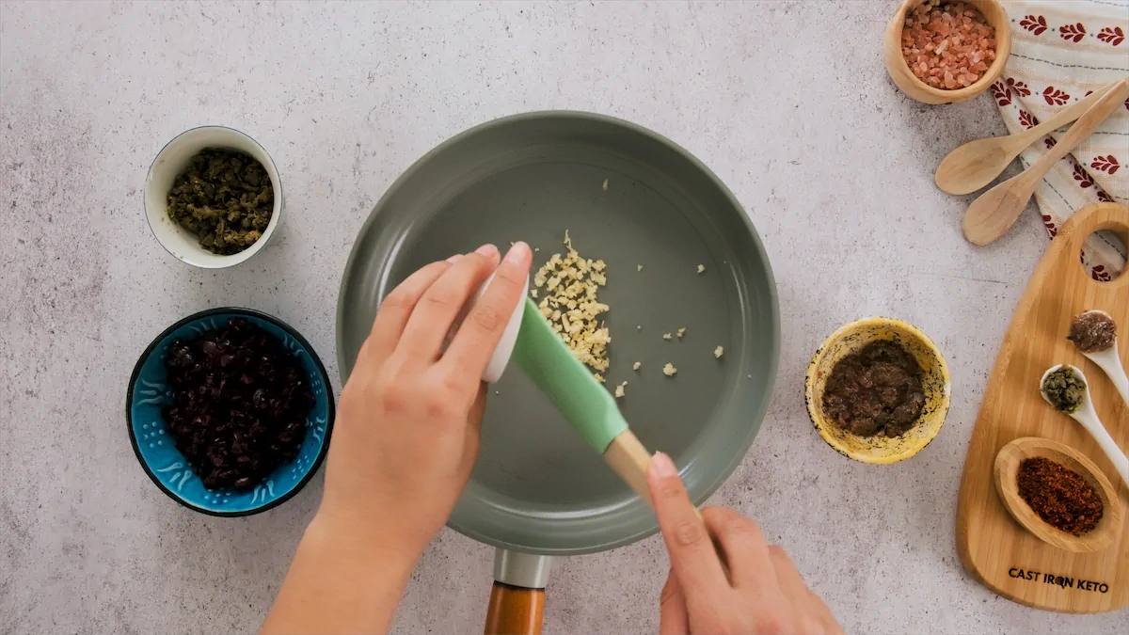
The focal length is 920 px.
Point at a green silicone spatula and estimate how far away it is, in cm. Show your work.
Pixel: (580, 398)
Endpoints: (521, 312), (650, 501)
Apparent size = √((650 - 521)² + (501 - 312)²) = 229 px
Actual size ≈ 11.6 cm
Depth = focal length × actual size / apparent size = 920 × 11.6 / 229 = 46.6 cm
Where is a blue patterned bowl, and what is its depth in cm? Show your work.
Pixel: (170, 456)
Endpoints: (125, 404), (328, 441)
Apparent size = √((328 - 125)² + (441 - 404)²) = 206 px
Actual size ≈ 12.3 cm
Depth = focal length × actual size / apparent size = 920 × 12.3 / 206 = 54.9 cm
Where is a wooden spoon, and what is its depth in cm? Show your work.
Pixel: (1001, 150)
Endpoints: (938, 184), (1114, 85)
Apparent size = √((1114 - 938)² + (184 - 85)²) = 202 px
Actual size ≈ 13.1 cm
Depth = focal length × actual size / apparent size = 920 × 13.1 / 202 = 59.7 cm
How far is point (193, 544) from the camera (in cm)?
60.1
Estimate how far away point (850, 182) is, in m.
0.603
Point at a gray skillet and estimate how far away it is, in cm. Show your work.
Pixel: (644, 304)
Endpoints: (516, 118), (655, 528)
Apparent size = √((655 - 516)² + (528 - 118)²) = 433 px
Actual size ≈ 26.6 cm
Depth = focal length × actual size / apparent size = 920 × 26.6 / 433 = 56.5 cm
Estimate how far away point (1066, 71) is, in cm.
59.9
